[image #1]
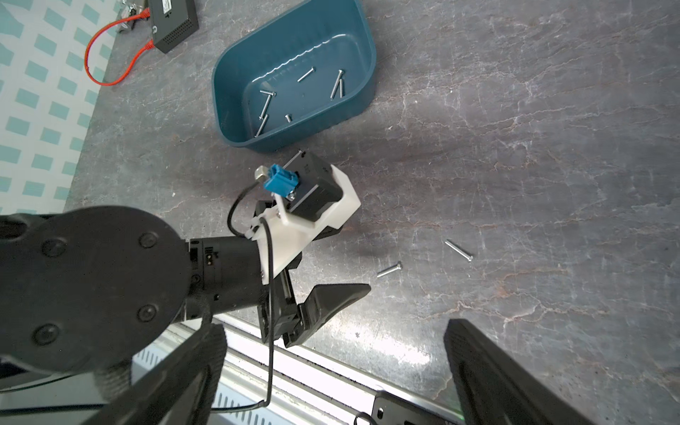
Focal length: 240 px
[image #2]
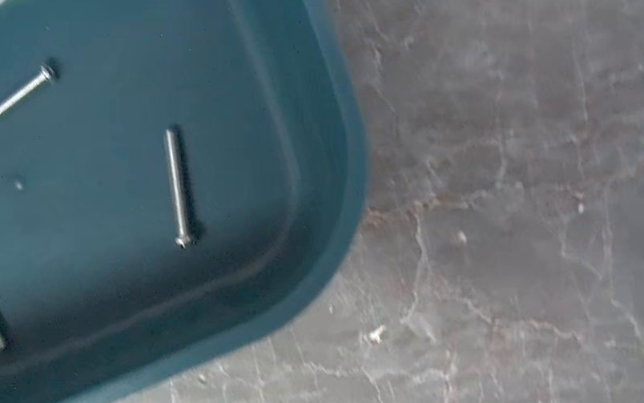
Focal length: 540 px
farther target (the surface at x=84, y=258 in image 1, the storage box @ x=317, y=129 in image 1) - the storage box @ x=317, y=129 in image 1
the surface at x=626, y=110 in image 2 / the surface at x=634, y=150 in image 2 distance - 1.4 centimeters
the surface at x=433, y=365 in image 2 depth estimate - 21.4 centimeters
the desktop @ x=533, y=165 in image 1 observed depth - 27.8 centimeters
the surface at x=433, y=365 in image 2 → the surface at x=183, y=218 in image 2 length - 11.1 centimeters
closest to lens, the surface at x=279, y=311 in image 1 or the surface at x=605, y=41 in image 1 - the surface at x=279, y=311 in image 1
